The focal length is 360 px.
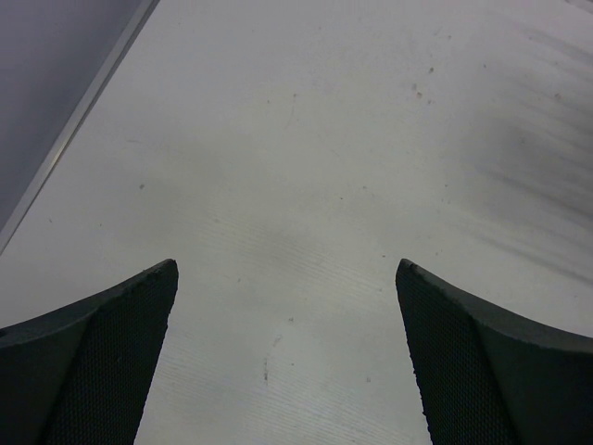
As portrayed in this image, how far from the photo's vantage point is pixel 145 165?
0.353 m

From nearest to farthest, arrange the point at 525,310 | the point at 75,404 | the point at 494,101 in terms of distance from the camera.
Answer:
1. the point at 75,404
2. the point at 525,310
3. the point at 494,101

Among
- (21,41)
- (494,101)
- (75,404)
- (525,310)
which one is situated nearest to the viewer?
(75,404)

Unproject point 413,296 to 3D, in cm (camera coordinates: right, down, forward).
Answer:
(3.8, 2.4, 12.2)

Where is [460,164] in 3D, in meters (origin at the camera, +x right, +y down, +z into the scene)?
(0.175, -0.067, 0.398)

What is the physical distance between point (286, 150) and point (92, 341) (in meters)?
0.303

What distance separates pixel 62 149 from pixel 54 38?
0.350ft

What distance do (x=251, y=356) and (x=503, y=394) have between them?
290 mm

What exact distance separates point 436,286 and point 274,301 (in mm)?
248

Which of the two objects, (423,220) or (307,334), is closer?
(307,334)

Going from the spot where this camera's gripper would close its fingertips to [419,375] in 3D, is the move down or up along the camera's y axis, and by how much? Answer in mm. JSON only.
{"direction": "down", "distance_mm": 25}

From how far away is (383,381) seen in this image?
13.34 inches

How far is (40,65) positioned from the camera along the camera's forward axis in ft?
1.120

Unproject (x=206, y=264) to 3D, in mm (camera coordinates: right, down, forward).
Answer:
(-91, 37, 340)

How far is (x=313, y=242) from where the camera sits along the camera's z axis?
0.358 m

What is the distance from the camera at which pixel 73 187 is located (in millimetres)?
340

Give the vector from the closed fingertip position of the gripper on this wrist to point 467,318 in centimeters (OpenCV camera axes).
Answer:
(4.7, -0.3, -6.4)

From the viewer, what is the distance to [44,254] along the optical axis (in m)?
0.324

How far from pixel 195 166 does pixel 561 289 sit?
405mm

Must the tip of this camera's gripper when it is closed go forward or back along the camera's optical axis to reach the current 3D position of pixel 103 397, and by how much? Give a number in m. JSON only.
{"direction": "back", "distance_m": 0.049}

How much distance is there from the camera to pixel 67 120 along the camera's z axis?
1.197 feet

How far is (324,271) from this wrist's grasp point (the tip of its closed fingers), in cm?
20.8

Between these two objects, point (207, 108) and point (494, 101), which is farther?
point (494, 101)

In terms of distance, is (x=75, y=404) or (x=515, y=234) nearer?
(x=75, y=404)

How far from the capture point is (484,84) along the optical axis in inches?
16.67

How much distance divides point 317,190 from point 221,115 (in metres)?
0.126

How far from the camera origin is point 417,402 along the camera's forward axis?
339mm
